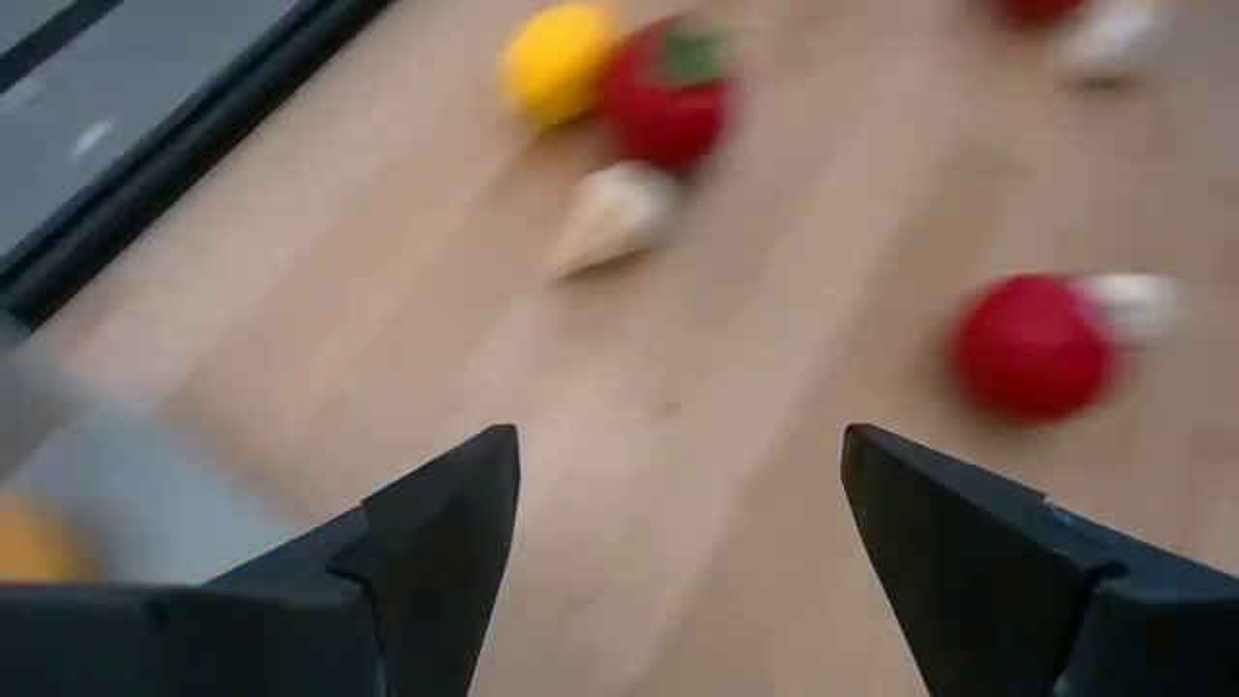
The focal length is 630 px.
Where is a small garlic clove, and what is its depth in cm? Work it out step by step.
Pixel: (626, 196)
Opposite edges: (593, 172), (623, 256)
Apparent span = sqrt((623 - 593)**2 + (256 - 172)**2) = 89 px
True span ~ 4.1 cm
Distance from the camera = focal length * true span / apparent span = 630 * 4.1 / 89 = 29.0 cm
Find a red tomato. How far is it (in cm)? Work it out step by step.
Pixel: (664, 97)
Opposite edges: (605, 72), (727, 109)
Apparent span = sqrt((727 - 605)**2 + (109 - 72)**2) = 127 px
True span ~ 5.9 cm
Distance from the camera = focal length * true span / apparent span = 630 * 5.9 / 127 = 29.3 cm
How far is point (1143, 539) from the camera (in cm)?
30.2
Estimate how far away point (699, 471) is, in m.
0.288
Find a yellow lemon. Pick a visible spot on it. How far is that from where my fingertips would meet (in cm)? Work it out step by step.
Where the fingertips would meet: pixel (682, 464), depth ~ 11.0 cm
Yellow lemon: pixel (566, 39), depth ~ 29.9 cm
Forward = object depth - fingertip depth = 29.9 - 11.0 = 18.9 cm
Right of the fingertips ~ -3.8 cm
Down from the fingertips ~ -17.0 cm
Straight-line distance = sqrt(forward**2 + right**2 + down**2) = sqrt(18.9**2 + (-3.8)**2 + (-17.0)**2) = 25.7 cm
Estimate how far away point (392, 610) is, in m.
0.063
